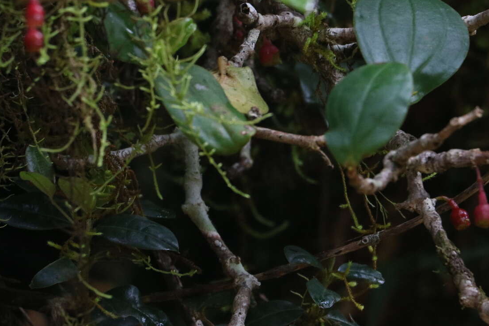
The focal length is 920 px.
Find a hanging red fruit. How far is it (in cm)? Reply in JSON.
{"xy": [483, 206], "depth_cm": 42.6}
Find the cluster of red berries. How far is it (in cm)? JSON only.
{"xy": [33, 22], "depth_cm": 35.9}
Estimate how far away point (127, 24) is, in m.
0.45
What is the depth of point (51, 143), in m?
0.48
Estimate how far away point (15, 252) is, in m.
0.59
